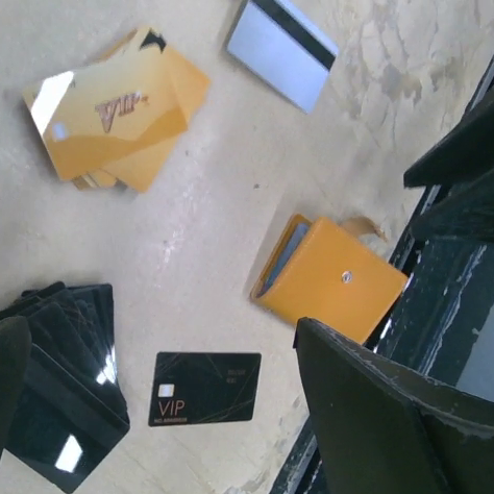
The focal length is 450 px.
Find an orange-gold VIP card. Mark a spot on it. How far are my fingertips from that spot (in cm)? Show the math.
Where the fingertips would meet: pixel (160, 327), depth ≈ 14.8 cm
Orange-gold VIP card: pixel (114, 108), depth ≈ 25.8 cm
Ahead = object depth - fingertip depth = 25.8 - 14.8 = 11.0 cm
Right of the fingertips ≈ -3.3 cm
Down from the fingertips ≈ -10.8 cm
Straight-line distance = sqrt(ahead^2 + right^2 + down^2) = sqrt(11.0^2 + (-3.3)^2 + (-10.8)^2) = 15.8 cm
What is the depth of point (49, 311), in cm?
25.6
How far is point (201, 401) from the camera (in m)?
0.325
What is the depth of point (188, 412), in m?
0.322
